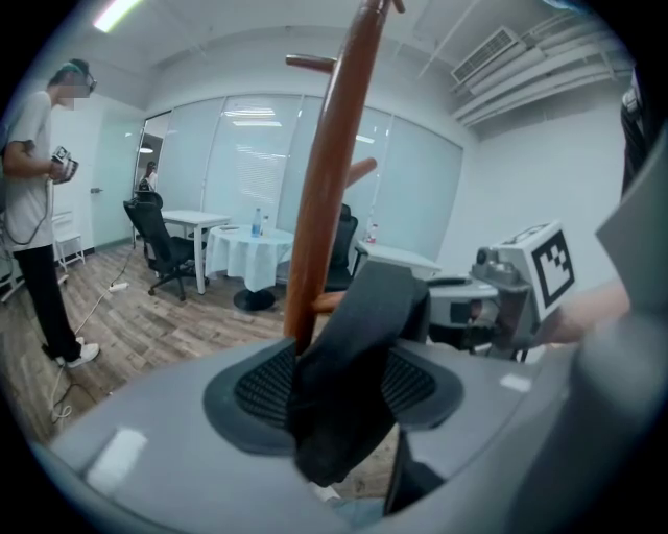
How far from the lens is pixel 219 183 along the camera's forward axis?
160.5 centimetres

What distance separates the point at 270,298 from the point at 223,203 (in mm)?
1347

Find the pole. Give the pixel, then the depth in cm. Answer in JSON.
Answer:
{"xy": [329, 189], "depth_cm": 10.7}

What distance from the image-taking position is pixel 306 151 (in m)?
1.578

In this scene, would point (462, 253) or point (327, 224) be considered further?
point (462, 253)

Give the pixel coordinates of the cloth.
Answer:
(356, 349)

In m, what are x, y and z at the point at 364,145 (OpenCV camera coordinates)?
(0.346, -1.375, 1.584)

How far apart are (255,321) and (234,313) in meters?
0.237

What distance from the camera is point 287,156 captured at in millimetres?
1577

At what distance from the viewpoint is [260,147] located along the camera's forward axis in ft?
4.984

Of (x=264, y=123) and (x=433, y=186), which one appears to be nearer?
(x=264, y=123)

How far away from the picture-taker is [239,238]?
1.046 metres

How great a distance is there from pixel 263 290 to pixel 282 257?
0.781 meters

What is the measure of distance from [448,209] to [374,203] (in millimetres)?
1082

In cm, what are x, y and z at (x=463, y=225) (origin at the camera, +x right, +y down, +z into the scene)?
(182.3, -51.7, 183.8)

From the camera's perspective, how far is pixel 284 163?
159.7 centimetres

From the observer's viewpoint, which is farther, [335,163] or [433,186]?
[433,186]

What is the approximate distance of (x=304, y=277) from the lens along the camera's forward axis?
0.121 m

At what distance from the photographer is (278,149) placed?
154.3 cm
